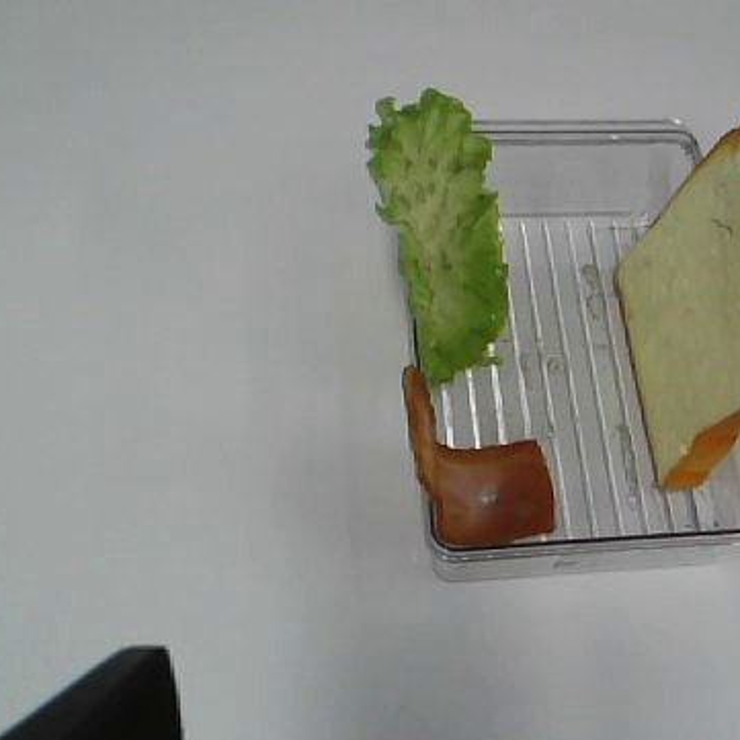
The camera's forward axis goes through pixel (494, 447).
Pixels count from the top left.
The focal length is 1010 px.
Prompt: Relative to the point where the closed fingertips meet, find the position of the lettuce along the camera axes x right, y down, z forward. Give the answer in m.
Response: (-0.026, -0.148, 0.279)

